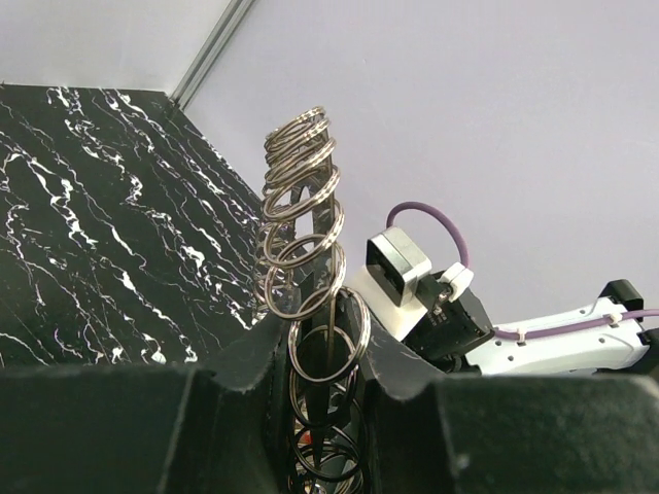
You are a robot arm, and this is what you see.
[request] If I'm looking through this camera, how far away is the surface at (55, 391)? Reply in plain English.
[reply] It's roughly 33 mm from the lens.
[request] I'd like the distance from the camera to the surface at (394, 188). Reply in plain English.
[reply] Somewhere near 804 mm.
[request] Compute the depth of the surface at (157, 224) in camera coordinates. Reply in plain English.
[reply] Approximately 605 mm.
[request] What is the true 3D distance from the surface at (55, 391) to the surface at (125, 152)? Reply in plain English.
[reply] Straight line: 717 mm.
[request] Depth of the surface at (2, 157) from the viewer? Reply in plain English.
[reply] Looks like 495 mm.
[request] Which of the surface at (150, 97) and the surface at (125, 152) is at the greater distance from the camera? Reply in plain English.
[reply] The surface at (150, 97) lies farther out.
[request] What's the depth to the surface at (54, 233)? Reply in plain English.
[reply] The surface at (54, 233) sits about 482 mm away.
